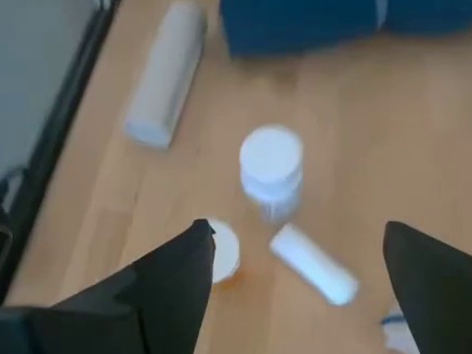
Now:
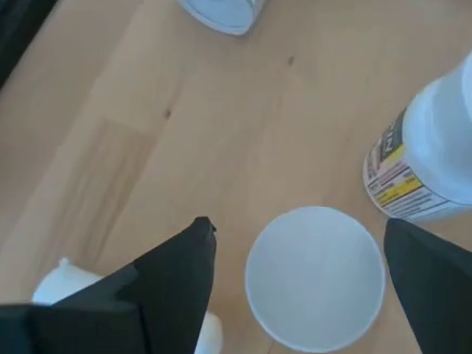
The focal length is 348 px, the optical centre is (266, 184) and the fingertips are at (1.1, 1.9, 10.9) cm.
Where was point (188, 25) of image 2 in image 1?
[138, 149]
